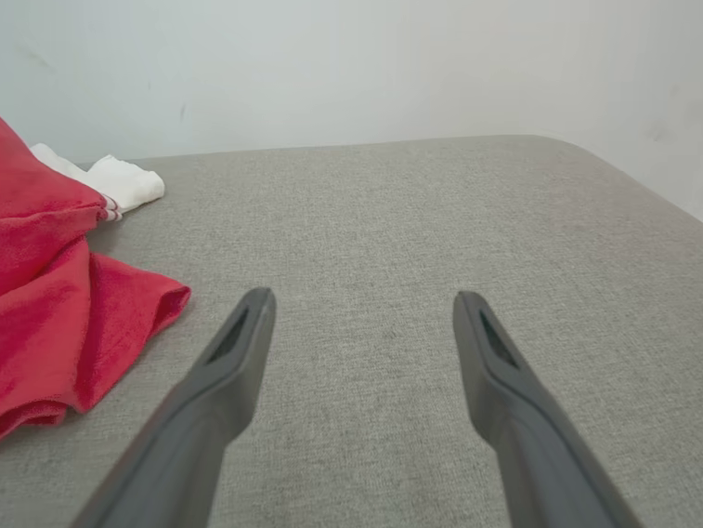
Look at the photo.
Please give distance of the surface at (x=65, y=492) from the surface at (x=426, y=436). In millimeters, please. A rough figure will do. Answer in a sentence.
Answer:
Between the surface at (x=65, y=492) and the surface at (x=426, y=436), the distance is 134 mm.
quick check: the surface at (x=116, y=435) or the surface at (x=321, y=289) closer to cam? Answer in a sentence.
Answer:
Between the surface at (x=116, y=435) and the surface at (x=321, y=289), the one that comes first in depth is the surface at (x=116, y=435).
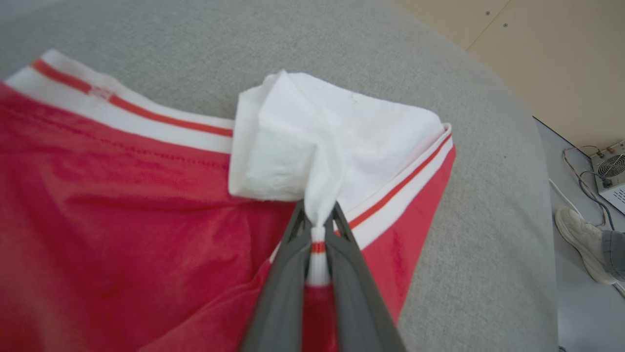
Please give distance of the surface at (x=554, y=136) from the surface at (x=453, y=231). In millimeters, please. A rough figure will do. Answer in a sentence.
Answer:
Between the surface at (x=554, y=136) and the surface at (x=453, y=231), the distance is 1316 mm.
quick check: the surface at (x=453, y=231) or the surface at (x=454, y=324) closer to cam? Answer in a sentence.
Answer:
Between the surface at (x=453, y=231) and the surface at (x=454, y=324), the one that comes first in depth is the surface at (x=454, y=324).
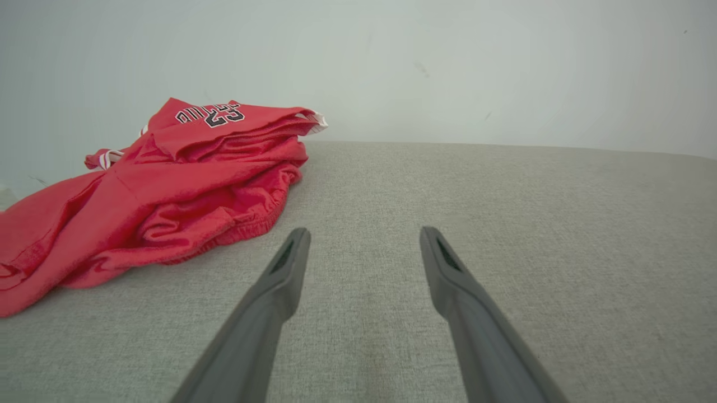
Please give distance of the surface at (x=618, y=304) from the surface at (x=66, y=317). In millimeters, please. A rough figure will do. Answer in a sentence.
Answer:
Between the surface at (x=618, y=304) and the surface at (x=66, y=317), the distance is 366 mm.
quick check: the surface at (x=126, y=257) or the surface at (x=254, y=318) closer to cam? Answer in a sentence.
Answer:
Between the surface at (x=126, y=257) and the surface at (x=254, y=318), the one that comes first in depth is the surface at (x=254, y=318).
